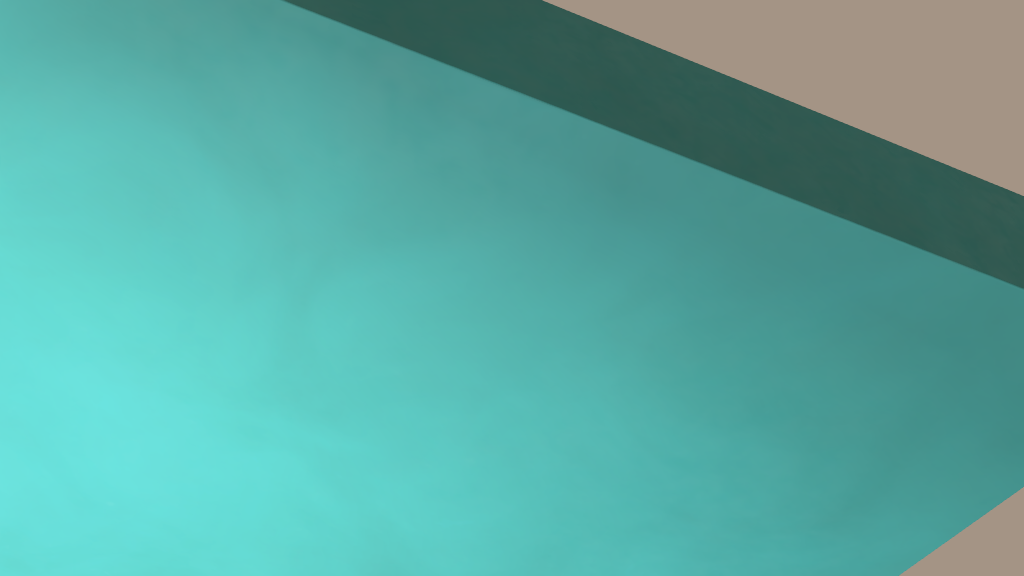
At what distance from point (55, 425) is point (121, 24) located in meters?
0.729

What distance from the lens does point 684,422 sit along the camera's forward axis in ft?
3.782

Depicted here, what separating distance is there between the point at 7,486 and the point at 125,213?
28.48 inches

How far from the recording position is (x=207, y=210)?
1012 millimetres

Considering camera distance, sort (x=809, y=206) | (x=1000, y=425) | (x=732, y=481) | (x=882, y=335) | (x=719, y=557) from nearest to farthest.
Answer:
(x=809, y=206) → (x=882, y=335) → (x=1000, y=425) → (x=732, y=481) → (x=719, y=557)

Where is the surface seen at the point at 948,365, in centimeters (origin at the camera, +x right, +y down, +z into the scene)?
(49.6, 8.8, 102.6)

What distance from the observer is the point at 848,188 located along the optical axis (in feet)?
3.129

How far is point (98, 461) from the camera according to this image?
4.577 ft

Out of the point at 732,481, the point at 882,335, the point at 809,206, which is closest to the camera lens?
the point at 809,206

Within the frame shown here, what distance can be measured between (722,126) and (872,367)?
34.0 cm

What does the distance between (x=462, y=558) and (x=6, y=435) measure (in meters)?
0.727

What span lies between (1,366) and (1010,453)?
1340mm

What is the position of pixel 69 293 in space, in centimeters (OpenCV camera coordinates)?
(-55.8, 0.7, 113.7)

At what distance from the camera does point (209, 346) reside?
3.847ft

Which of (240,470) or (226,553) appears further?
(226,553)

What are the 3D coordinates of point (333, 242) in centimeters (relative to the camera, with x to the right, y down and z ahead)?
(-20.2, -5.1, 102.0)

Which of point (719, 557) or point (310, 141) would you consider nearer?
point (310, 141)

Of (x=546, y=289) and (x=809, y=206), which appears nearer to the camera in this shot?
(x=809, y=206)

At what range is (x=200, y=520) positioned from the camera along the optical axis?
147.7 cm

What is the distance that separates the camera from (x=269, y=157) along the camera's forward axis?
949 mm

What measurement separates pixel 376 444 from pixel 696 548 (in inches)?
19.70

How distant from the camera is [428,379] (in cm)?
116.1

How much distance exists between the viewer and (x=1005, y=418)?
3.518 feet
